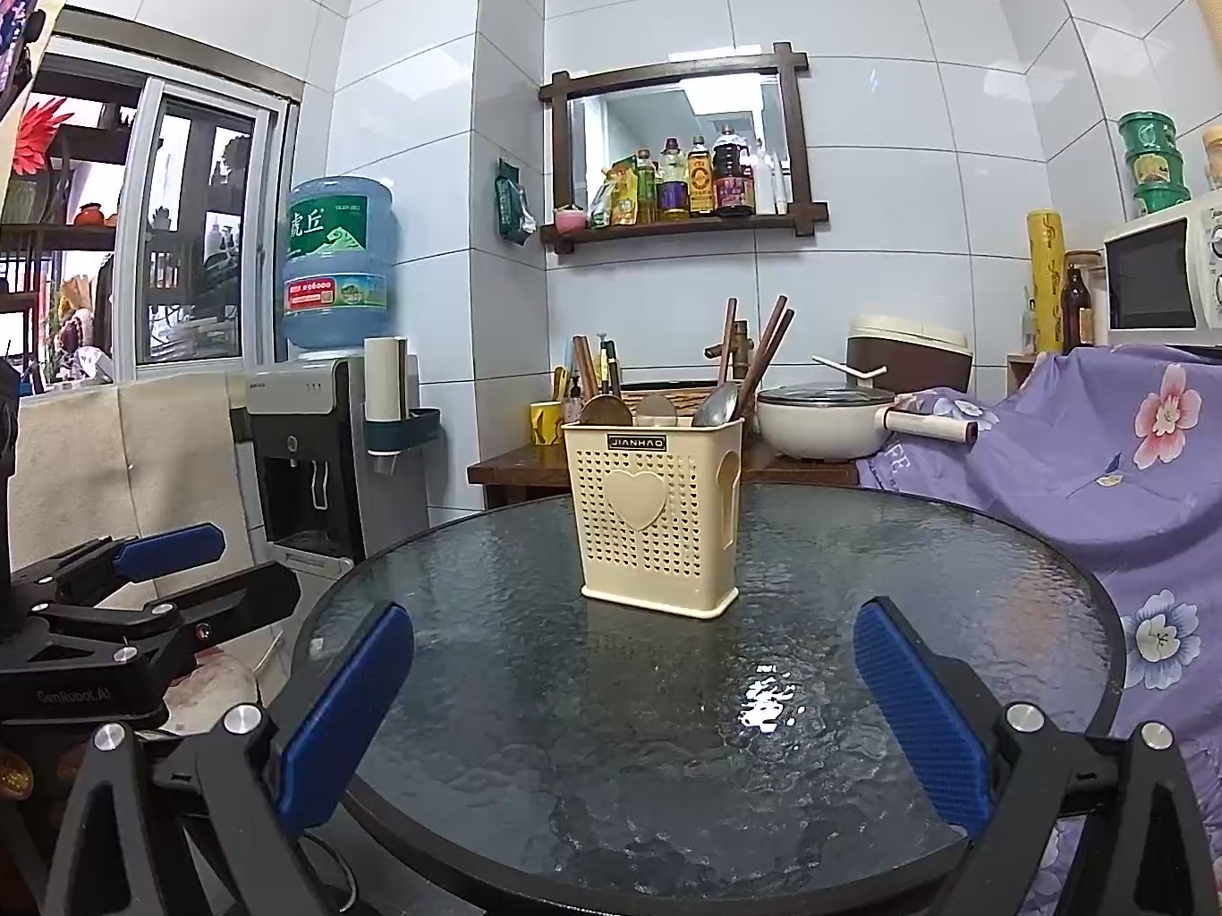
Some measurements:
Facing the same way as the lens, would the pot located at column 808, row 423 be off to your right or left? right
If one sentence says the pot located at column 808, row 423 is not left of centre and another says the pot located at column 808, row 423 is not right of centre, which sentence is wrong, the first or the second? the second
